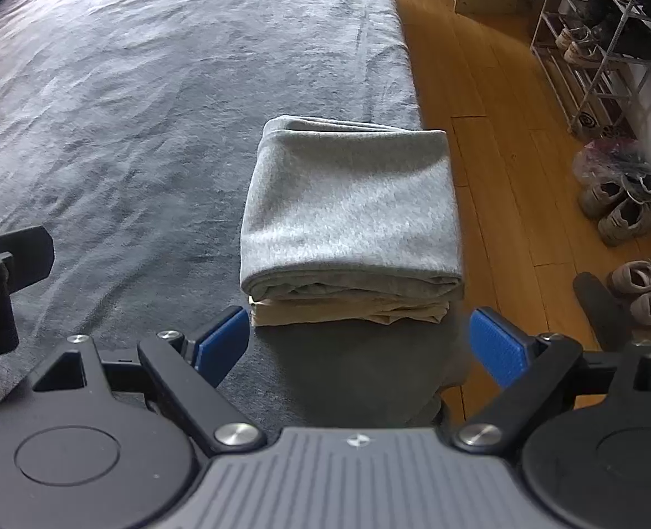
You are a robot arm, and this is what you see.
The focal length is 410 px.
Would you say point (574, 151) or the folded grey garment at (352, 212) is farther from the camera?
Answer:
Point (574, 151)
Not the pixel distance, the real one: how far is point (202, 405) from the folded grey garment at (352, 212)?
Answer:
Roughly 357 mm
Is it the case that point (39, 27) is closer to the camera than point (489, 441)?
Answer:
No
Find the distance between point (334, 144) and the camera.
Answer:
Roughly 445 mm
